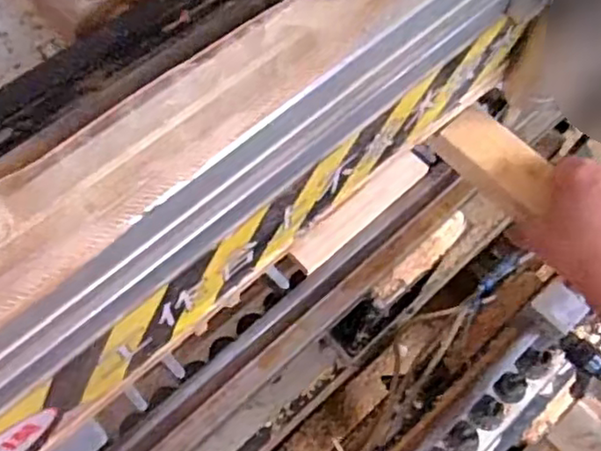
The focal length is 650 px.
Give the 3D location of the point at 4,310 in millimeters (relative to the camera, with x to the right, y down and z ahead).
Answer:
(-96, 28, 210)

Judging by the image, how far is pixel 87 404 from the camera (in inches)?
13.65

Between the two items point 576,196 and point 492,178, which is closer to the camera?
point 576,196

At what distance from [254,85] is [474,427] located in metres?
0.405

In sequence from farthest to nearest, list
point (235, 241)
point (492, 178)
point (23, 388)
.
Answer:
1. point (492, 178)
2. point (235, 241)
3. point (23, 388)

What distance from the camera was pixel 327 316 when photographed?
62.9cm

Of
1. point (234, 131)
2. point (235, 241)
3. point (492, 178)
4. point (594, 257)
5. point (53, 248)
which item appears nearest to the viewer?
point (53, 248)

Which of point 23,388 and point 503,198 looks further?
point 503,198

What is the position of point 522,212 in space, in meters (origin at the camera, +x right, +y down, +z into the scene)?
(0.163, -0.010, 0.487)

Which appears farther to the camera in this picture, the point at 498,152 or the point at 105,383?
the point at 498,152

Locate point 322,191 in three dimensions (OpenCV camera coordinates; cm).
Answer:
(1.2, -2.0, 37.3)

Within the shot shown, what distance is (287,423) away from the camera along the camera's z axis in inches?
34.93

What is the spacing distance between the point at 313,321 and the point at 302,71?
15.53 inches

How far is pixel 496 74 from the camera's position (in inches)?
18.19

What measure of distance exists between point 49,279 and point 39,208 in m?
0.025

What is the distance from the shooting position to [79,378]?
0.312 meters

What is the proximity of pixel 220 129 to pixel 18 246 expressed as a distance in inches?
3.28

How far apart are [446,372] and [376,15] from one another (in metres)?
0.439

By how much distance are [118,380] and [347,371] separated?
2.013 ft

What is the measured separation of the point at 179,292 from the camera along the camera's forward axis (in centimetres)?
32.5

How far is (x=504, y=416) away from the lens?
56.5cm

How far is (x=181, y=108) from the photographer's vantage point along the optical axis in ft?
0.794

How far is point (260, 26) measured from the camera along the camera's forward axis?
25.9cm
